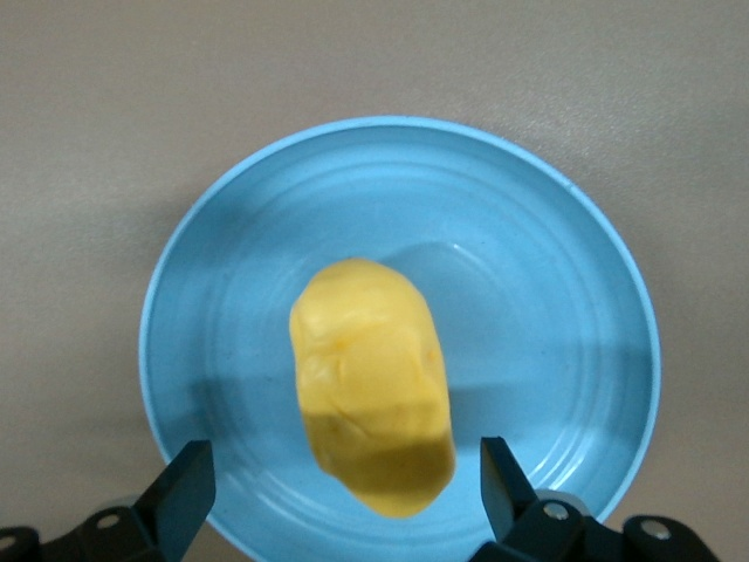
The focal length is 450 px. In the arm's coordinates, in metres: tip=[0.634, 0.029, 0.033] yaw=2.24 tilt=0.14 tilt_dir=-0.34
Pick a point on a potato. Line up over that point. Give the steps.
Potato: at (372, 379)
Going straight down, the gripper lands at: (347, 447)
Error right in the image ~ 0.012 m
Error up in the image ~ 0.035 m
Image right, in the arm's axes = (cos(yaw), sin(yaw)) = (cos(2.24), sin(2.24)) = (-0.620, 0.784)
Image up, in the arm's axes = (-sin(yaw), cos(yaw)) = (-0.784, -0.620)
Move = error right * image right + error up * image up = 0.012 * (-0.620, 0.784) + 0.035 * (-0.784, -0.620) = (-0.035, -0.012) m
New position = tip + move = (0.634, 0.029) + (-0.035, -0.012) = (0.599, 0.017) m
Length of the move = sqrt((-0.035)**2 + (-0.012)**2) = 0.037 m
Lined up before the move (within 0.02 m)? 0.037 >= 0.02, so no
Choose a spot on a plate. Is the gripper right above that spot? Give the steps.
Plate: at (527, 294)
Going straight down, the gripper lands at: (347, 447)
Error right in the image ~ 0.068 m
Error up in the image ~ 0.051 m
Image right, in the arm's axes = (cos(yaw), sin(yaw)) = (cos(2.24), sin(2.24)) = (-0.620, 0.784)
Image up, in the arm's axes = (-sin(yaw), cos(yaw)) = (-0.784, -0.620)
Move = error right * image right + error up * image up = 0.068 * (-0.620, 0.784) + 0.051 * (-0.784, -0.620) = (-0.082, 0.022) m
New position = tip + move = (0.634, 0.029) + (-0.082, 0.022) = (0.552, 0.051) m
Length of the move = sqrt((-0.082)**2 + 0.022**2) = 0.085 m
Lined up (within 0.02 m)? 0.085 >= 0.02, so no
